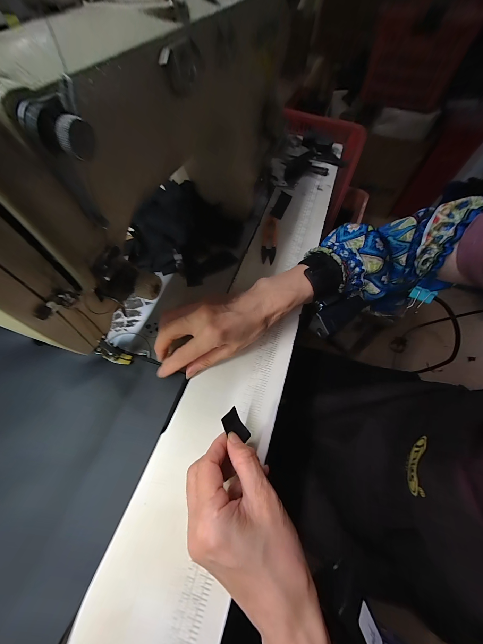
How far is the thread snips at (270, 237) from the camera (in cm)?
38.7
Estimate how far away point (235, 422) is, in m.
0.21
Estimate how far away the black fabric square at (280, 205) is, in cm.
43.5
